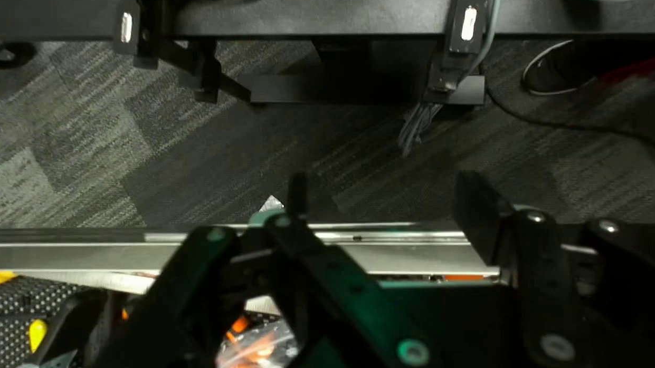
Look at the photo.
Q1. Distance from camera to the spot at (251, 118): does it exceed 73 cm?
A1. yes

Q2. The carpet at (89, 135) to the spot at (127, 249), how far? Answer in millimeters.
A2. I'd say 1146 mm.

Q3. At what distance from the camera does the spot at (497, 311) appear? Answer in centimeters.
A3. Roughly 8.7 cm from the viewpoint.

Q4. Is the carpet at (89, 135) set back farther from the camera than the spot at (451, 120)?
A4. yes

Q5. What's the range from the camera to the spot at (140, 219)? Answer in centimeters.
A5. About 117.8 cm.

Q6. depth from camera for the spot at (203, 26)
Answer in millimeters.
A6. Estimated at 307 mm.

